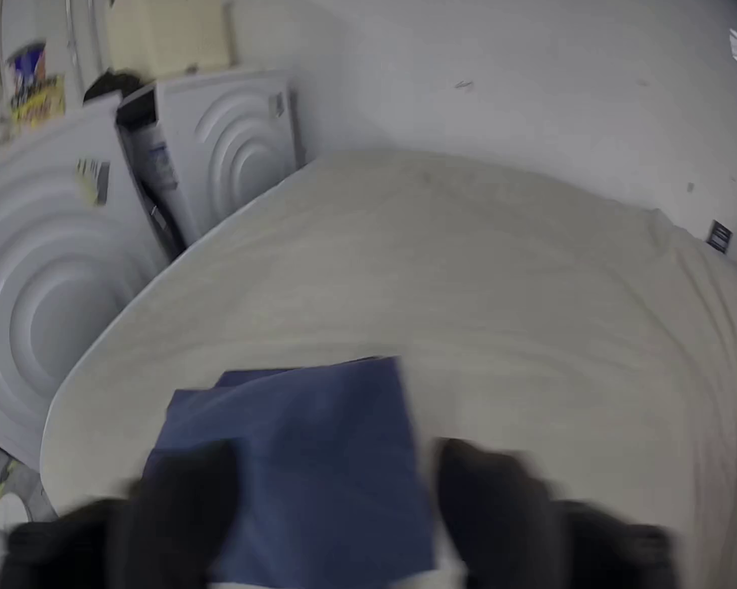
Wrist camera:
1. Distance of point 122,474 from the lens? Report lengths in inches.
Roughly 6.5 inches.
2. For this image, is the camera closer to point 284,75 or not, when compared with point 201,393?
No
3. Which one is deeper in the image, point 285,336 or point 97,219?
Point 97,219 lies farther out.
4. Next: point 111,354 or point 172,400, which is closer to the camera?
It looks like point 172,400 is nearer.
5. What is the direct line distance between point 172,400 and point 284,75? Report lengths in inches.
That's roughly 42.7 inches.
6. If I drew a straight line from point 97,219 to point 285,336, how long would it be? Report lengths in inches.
My estimate is 18.2 inches.
